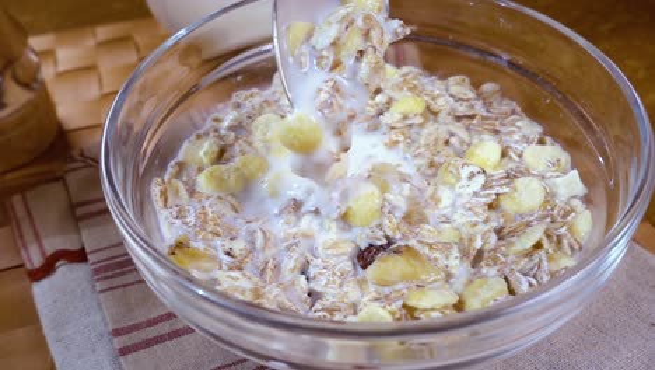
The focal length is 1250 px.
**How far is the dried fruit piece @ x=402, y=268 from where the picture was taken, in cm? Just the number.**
36.1

